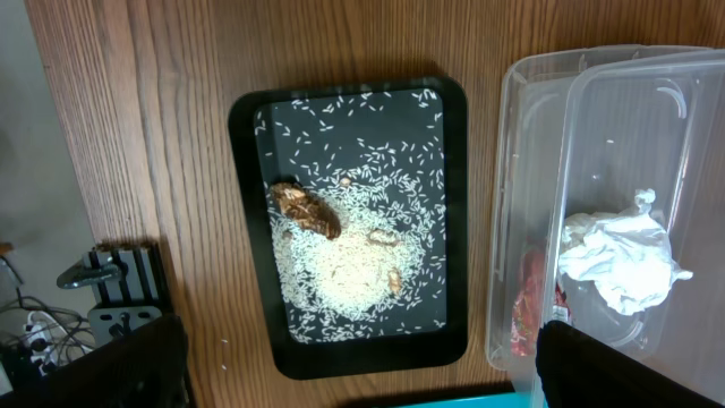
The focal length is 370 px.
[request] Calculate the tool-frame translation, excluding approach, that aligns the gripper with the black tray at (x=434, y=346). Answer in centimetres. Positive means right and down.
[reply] 7.5, 23.8
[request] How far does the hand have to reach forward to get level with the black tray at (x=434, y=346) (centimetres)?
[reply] 21.7
